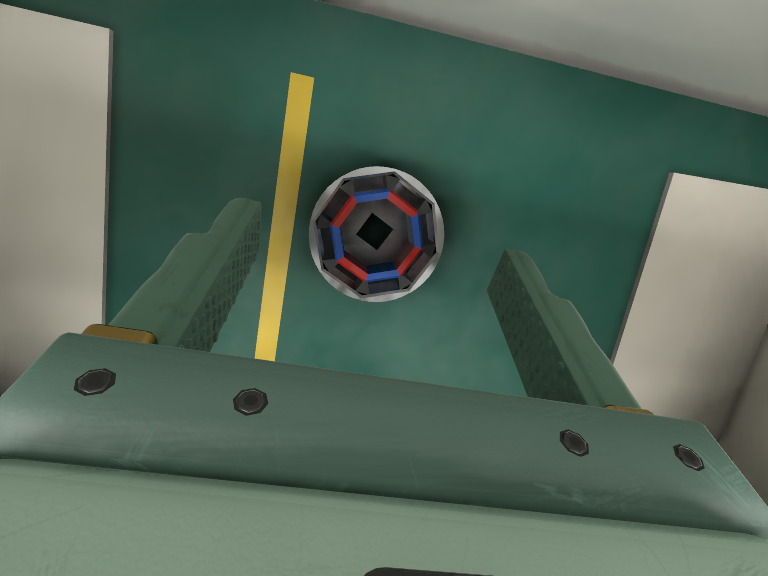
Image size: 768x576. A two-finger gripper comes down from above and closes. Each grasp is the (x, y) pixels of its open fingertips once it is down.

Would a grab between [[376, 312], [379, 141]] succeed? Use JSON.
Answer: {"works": true}

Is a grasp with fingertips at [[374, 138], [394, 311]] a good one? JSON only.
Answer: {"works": true}

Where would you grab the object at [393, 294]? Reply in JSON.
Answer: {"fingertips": [[298, 270], [452, 191]]}

